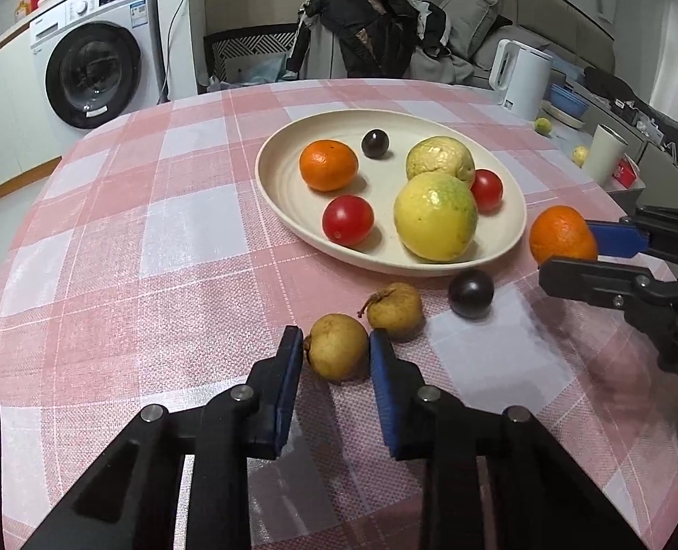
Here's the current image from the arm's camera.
Question: Which sits closer to the camera, point [267, 57] or point [491, 250], in this frame? Tell me briefly.
Answer: Going with point [491, 250].

Question: Need depth of point [282, 290] from the camera. Answer in a sentence.
Answer: That's 20.4 centimeters.

Question: Give me the range from the camera to point [376, 229]. Tell me briefly.
Answer: About 23.9 centimeters.

Question: Which is closer to where the photo was taken from, point [120, 390] or point [321, 276]? Answer in a sentence.
Answer: Point [120, 390] is the nearer one.

Question: Depth of point [567, 327] from the viewer? Tell me briefly.
Answer: Depth: 19.3 centimeters.

